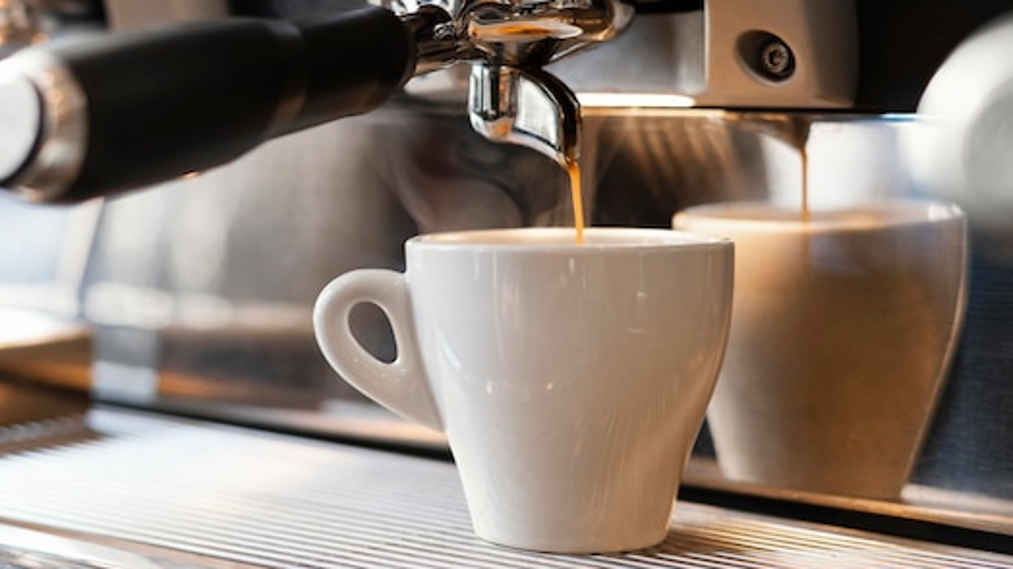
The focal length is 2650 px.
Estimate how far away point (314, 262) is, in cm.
65.4
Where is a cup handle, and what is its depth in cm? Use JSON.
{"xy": [360, 360], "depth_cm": 53.7}
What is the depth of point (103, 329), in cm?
70.2
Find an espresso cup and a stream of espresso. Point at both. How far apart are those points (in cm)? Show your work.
Espresso cup: at (548, 372), depth ≈ 50.7 cm
Stream of espresso: at (577, 200), depth ≈ 52.9 cm
Offset in the image plane ≈ 3.4 cm
Depth offset = 52.9 - 50.7 = 2.2 cm
Straight-line distance = √(offset in the image plane² + depth offset²) = √(3.4² + 2.2²) = 4.0 cm
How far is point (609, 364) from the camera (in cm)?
50.5
